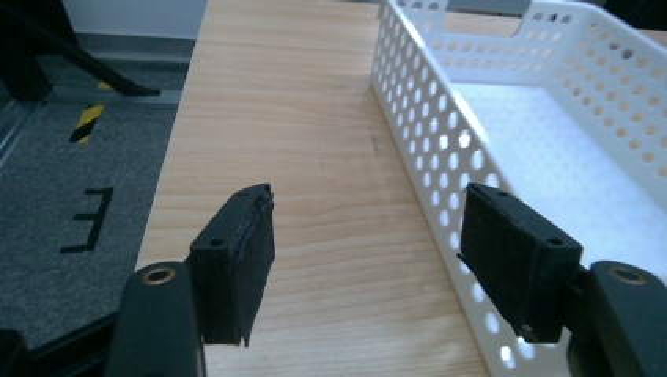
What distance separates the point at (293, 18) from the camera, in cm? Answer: About 39.8 centimetres from the camera.
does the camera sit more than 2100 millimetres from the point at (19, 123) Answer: No.
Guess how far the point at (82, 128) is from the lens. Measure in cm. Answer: About 103.8 centimetres from the camera.
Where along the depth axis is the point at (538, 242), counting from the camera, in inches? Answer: That's 2.8 inches.
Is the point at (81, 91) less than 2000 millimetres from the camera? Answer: Yes.
